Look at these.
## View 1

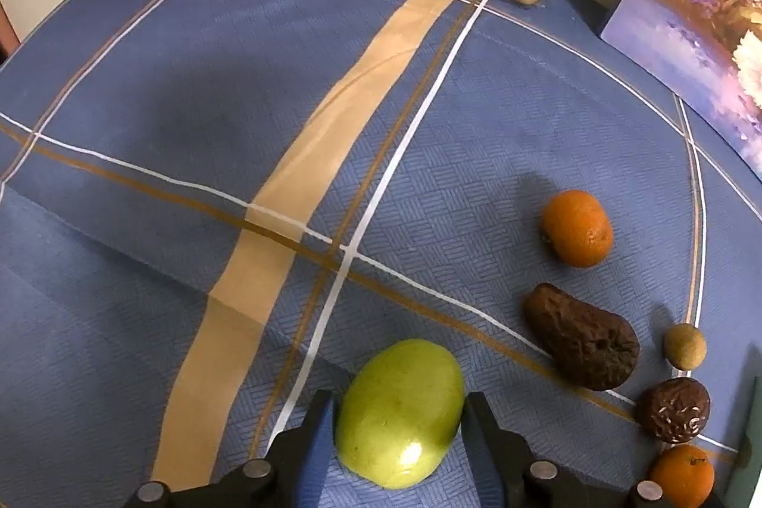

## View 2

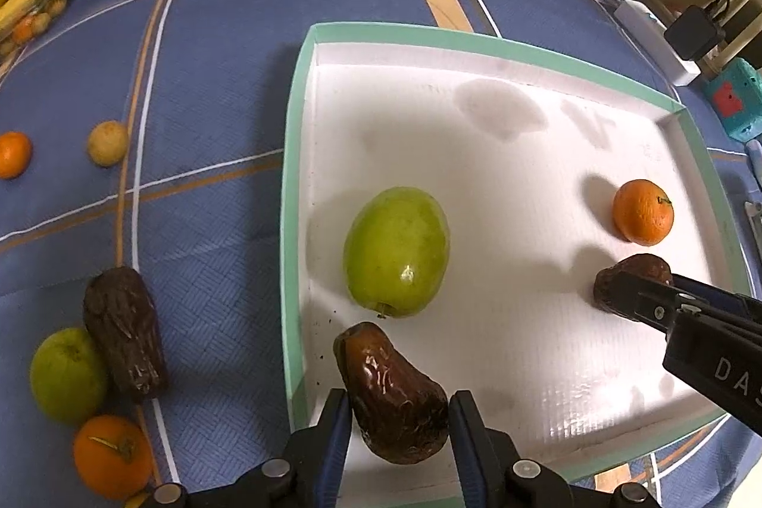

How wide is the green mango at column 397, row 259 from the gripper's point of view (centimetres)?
3.7
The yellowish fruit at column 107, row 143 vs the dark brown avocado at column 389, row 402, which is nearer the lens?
dark brown avocado
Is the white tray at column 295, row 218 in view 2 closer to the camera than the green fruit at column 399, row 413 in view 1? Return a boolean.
false
